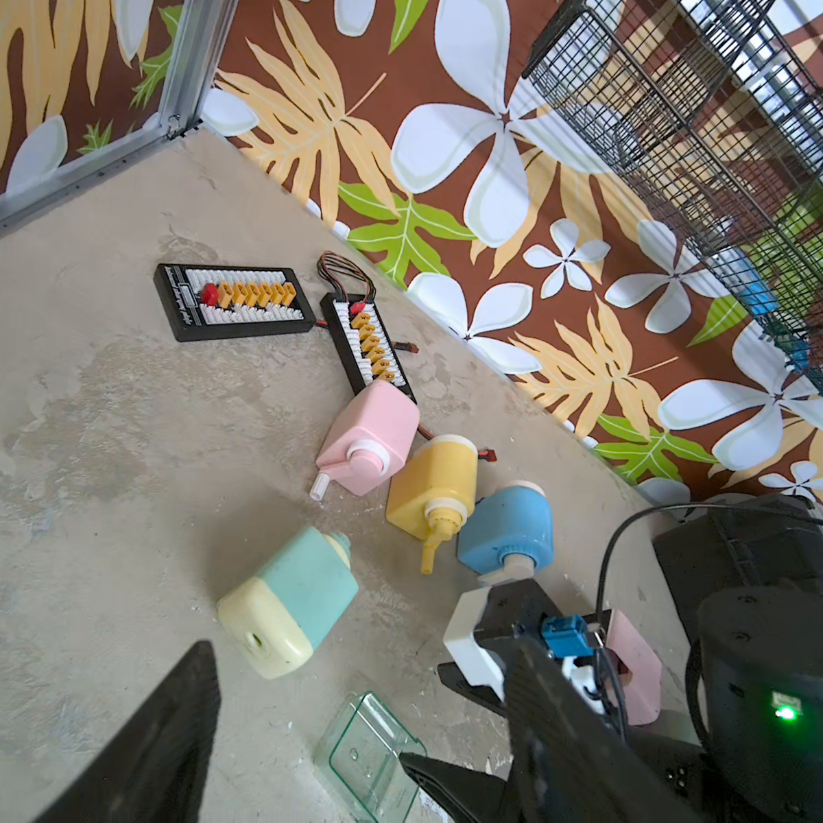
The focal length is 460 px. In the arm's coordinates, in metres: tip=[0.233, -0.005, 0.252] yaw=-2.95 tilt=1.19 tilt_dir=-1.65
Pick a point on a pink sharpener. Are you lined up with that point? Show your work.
Pink sharpener: at (372, 433)
Where the gripper would land if lowered vertically: (127, 734)
Offset right in the picture ≈ 0.112 m
Offset up in the picture ≈ 0.185 m
Picture right, in the arm's axes = (cos(yaw), sin(yaw)) = (cos(-2.95), sin(-2.95)) = (-0.982, -0.190)
Picture up, in the arm's axes = (-sin(yaw), cos(yaw)) = (0.190, -0.982)
Move = offset right × picture right + offset up × picture up = 0.112 × (-0.982, -0.190) + 0.185 × (0.190, -0.982) = (-0.075, -0.203) m
Target = tip + move = (0.233, -0.005) + (-0.075, -0.203) = (0.158, -0.208) m
Distance to move = √((-0.075)² + (-0.203)²) = 0.216 m
Lined up (within 0.02 m)? 0.216 ≥ 0.02, so no
